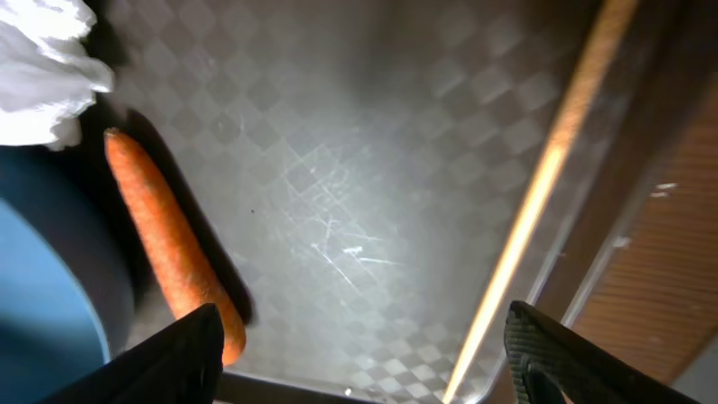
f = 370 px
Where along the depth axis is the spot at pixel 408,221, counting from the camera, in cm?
17.0 cm
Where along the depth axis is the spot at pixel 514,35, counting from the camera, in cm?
12.8 cm
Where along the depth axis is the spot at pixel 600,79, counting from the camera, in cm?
13.0 cm
